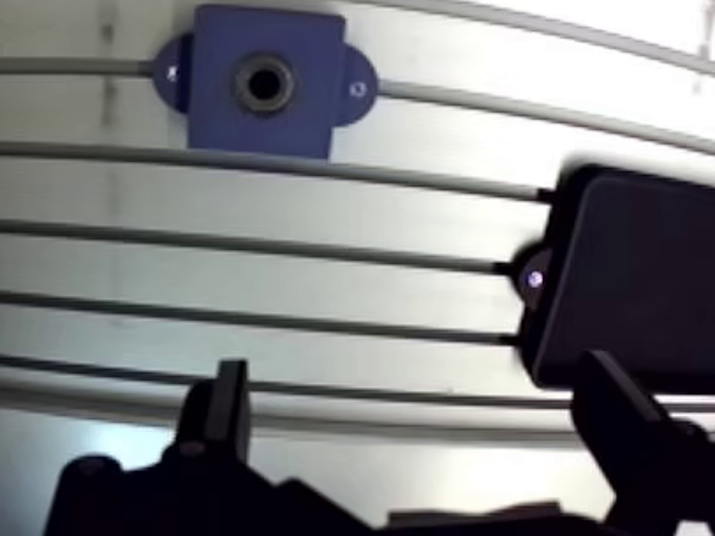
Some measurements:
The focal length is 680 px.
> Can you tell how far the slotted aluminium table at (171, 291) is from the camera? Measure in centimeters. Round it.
The slotted aluminium table at (171, 291) is at a depth of 41 cm.
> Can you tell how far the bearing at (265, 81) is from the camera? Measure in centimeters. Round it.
The bearing at (265, 81) is at a depth of 33 cm.
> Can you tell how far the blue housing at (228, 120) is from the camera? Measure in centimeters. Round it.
The blue housing at (228, 120) is at a depth of 34 cm.
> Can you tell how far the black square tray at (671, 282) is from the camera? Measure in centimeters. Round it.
The black square tray at (671, 282) is at a depth of 40 cm.
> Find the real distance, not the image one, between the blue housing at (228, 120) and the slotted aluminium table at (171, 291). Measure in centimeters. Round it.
Straight-line distance, the blue housing at (228, 120) to the slotted aluminium table at (171, 291): 12 cm.
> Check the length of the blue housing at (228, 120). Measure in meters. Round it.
A ruler laid along the blue housing at (228, 120) would read about 0.12 m.
